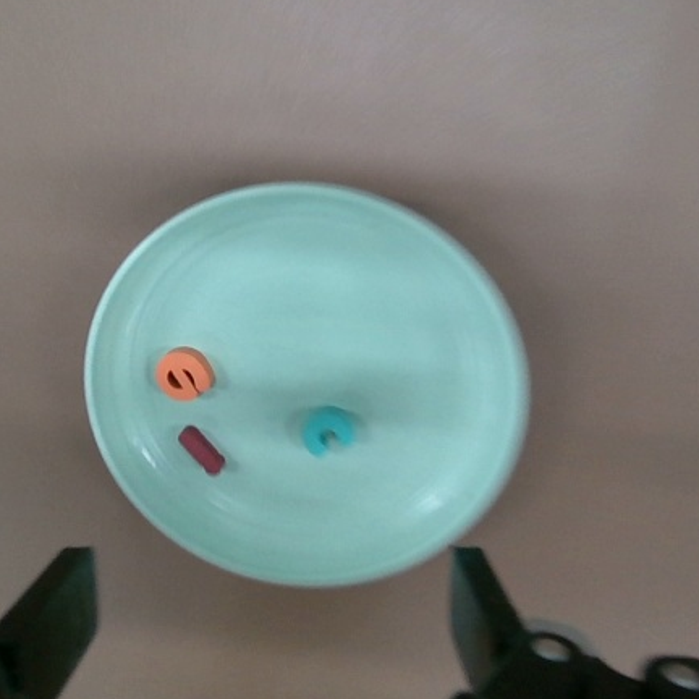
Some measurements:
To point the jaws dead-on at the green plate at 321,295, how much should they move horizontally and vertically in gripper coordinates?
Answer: 1.3 centimetres to the right, then 6.5 centimetres up
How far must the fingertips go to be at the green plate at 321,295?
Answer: Approx. 14.4 centimetres
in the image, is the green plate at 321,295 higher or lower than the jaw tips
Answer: Higher
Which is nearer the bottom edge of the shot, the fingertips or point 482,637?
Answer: Point 482,637
